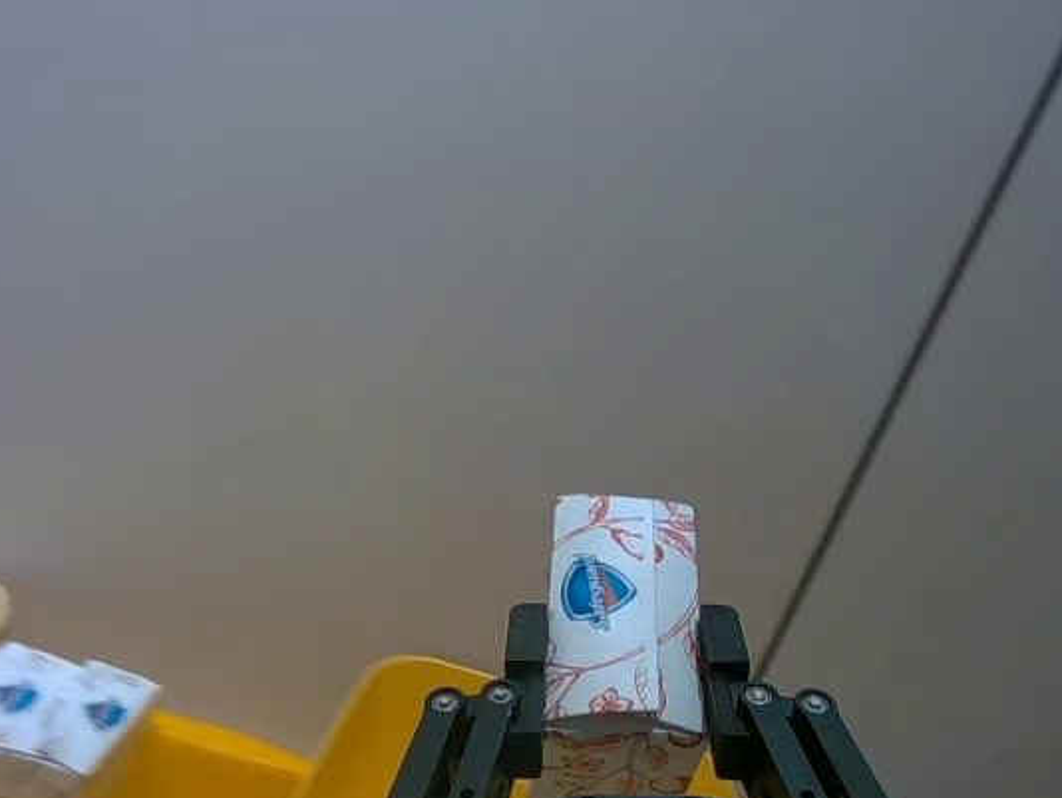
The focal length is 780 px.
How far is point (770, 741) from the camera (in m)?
0.142
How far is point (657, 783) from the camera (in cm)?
16.6
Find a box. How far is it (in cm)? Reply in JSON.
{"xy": [623, 687], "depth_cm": 15.5}
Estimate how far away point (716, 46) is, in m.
0.308
